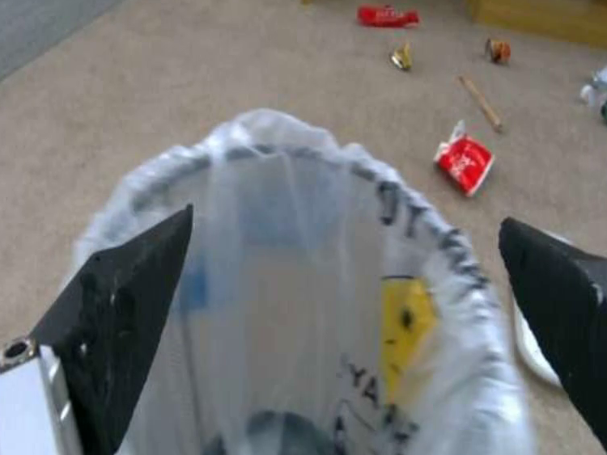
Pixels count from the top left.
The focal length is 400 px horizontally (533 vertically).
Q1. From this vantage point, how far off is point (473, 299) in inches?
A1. 9.0

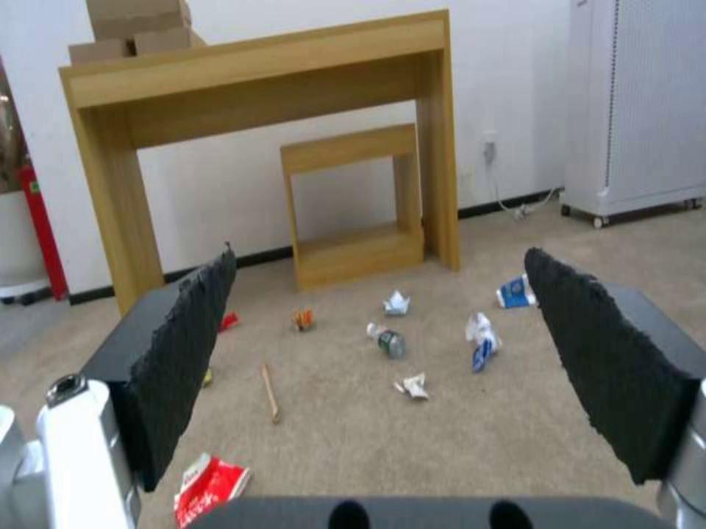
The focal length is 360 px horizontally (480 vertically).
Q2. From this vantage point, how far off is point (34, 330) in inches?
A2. 65.3

